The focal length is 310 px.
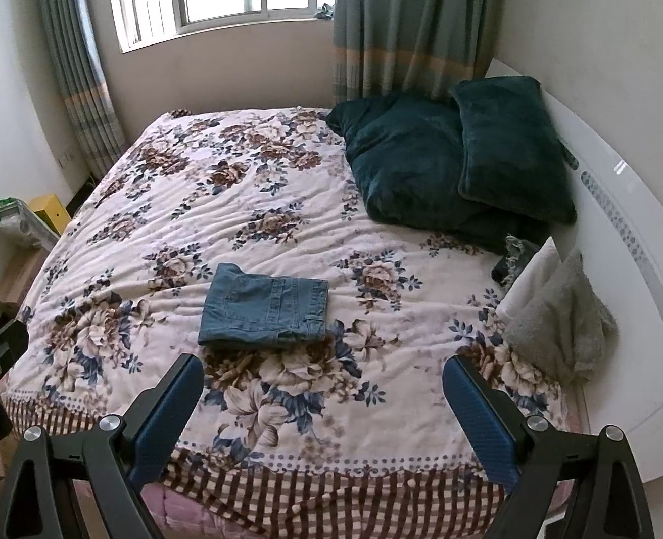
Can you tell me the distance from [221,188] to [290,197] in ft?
0.909

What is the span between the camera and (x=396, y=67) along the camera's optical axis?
1.446m

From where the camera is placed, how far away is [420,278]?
2.804ft

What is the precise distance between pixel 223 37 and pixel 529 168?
5.697ft

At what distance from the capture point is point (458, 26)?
1171 millimetres

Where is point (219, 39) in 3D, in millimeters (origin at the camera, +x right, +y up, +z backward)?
(-657, 1365, -1383)

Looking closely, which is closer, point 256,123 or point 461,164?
point 461,164

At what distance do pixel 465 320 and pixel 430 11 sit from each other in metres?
1.543

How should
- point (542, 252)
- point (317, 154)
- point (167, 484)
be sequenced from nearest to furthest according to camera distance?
point (167, 484)
point (542, 252)
point (317, 154)

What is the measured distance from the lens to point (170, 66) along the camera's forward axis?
1481mm

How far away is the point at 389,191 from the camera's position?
0.919 m

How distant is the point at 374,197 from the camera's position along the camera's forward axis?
953 mm

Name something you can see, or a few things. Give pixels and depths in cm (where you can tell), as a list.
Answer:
- white headboard (628, 240)
- grey towel (557, 316): 61.8 cm

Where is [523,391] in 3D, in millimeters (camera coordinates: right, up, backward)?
(489, -307, -635)

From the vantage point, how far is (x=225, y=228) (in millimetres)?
953

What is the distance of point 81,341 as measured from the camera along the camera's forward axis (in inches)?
25.96

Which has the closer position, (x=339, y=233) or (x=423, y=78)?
(x=339, y=233)

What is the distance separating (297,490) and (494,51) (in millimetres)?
2083
